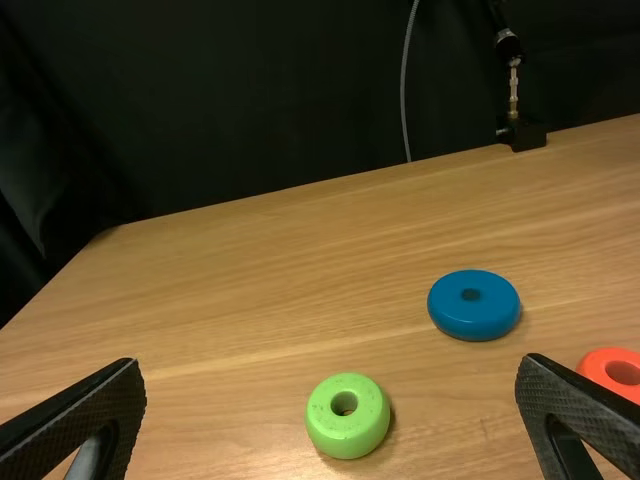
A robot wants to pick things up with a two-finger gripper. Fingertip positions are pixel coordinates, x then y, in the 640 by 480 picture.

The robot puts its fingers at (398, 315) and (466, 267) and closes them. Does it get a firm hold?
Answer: No

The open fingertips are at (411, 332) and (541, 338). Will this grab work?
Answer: No

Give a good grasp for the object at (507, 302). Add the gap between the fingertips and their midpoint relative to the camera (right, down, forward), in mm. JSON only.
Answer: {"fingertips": [[414, 309], [535, 311]], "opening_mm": 88, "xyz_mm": [115, 56, 300]}

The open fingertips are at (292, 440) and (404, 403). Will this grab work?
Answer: Yes

